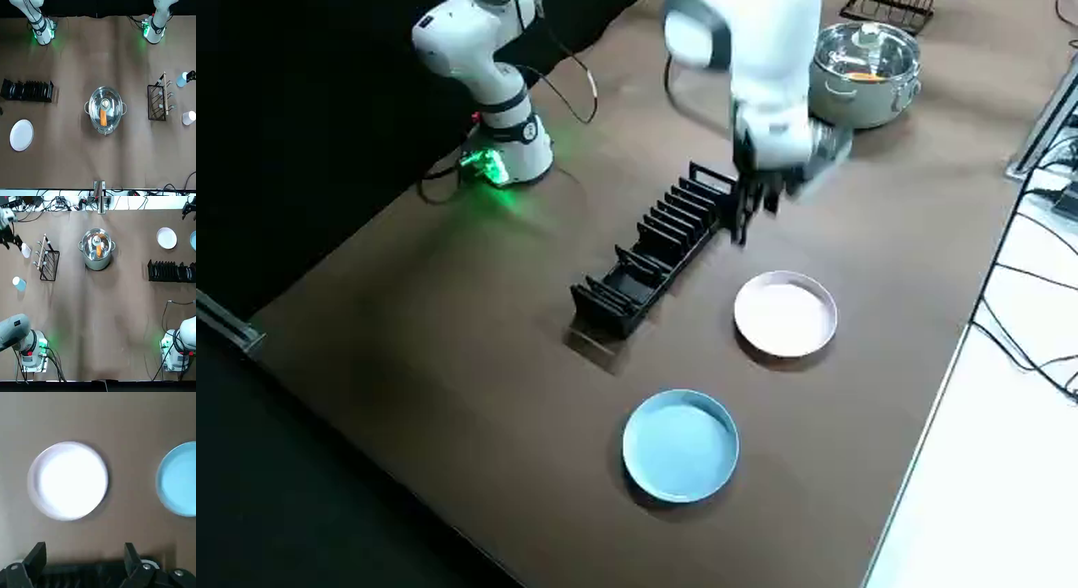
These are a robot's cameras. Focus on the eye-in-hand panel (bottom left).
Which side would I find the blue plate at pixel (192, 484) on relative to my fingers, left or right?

Looks like right.

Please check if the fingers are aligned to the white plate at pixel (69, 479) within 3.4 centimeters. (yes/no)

no

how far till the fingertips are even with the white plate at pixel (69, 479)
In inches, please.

10 inches in the pointing direction.

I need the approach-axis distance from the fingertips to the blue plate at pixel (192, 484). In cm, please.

About 27 centimeters, forward only.

